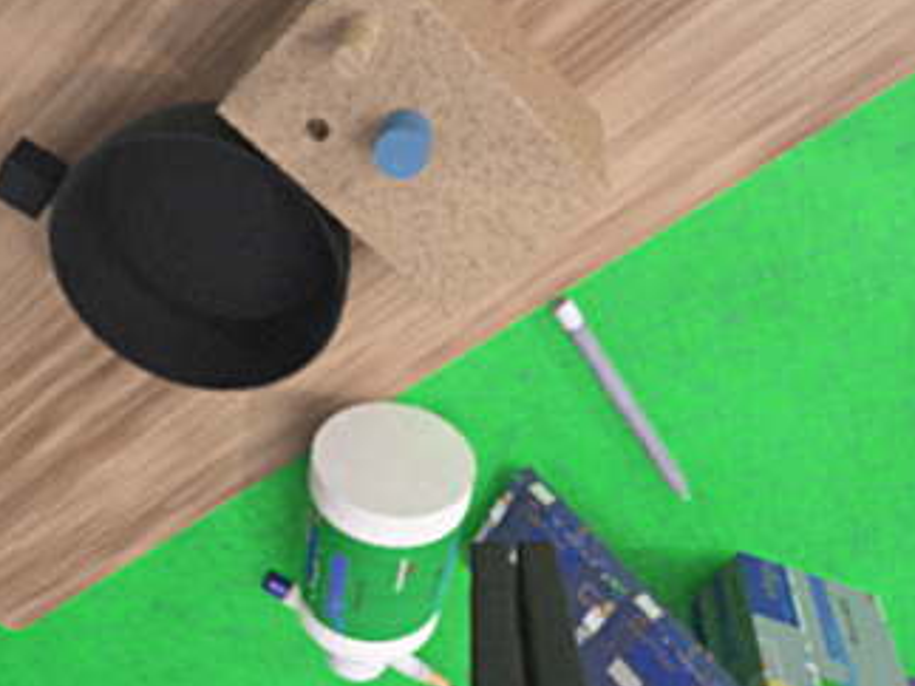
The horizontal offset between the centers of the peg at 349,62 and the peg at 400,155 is 3.0 cm.
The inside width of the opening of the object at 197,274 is 9.5 cm.
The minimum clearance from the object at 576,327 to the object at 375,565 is 5.6 cm.
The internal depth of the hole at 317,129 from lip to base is 0.8 cm.
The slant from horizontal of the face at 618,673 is 44°.
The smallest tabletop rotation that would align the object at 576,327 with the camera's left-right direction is 58°.
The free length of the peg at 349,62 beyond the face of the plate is 2.6 cm.
